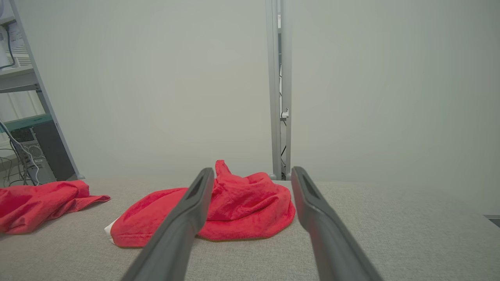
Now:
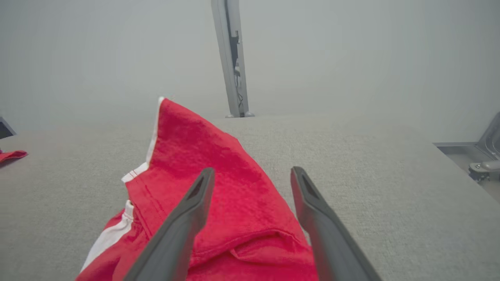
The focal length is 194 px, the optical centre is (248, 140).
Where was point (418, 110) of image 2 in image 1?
[463, 182]
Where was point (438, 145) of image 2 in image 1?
[489, 217]
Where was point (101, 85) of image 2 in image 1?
[163, 140]
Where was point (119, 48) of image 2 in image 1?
[186, 113]
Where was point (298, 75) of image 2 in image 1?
[339, 143]
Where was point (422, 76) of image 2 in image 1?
[463, 149]
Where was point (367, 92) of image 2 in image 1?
[409, 162]
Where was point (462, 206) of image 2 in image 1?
out of view
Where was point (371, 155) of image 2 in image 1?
[437, 230]
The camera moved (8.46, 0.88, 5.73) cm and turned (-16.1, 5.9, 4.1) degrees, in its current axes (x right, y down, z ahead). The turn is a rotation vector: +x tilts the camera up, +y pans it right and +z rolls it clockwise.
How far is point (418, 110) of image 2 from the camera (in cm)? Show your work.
Match in image 1: (463, 182)
Lens distortion: too large to triangulate
Depth by eye ~ 68.1 cm
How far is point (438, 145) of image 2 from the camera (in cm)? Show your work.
Match in image 1: (489, 217)
Lens distortion: too large to triangulate
Depth by eye ~ 76.5 cm
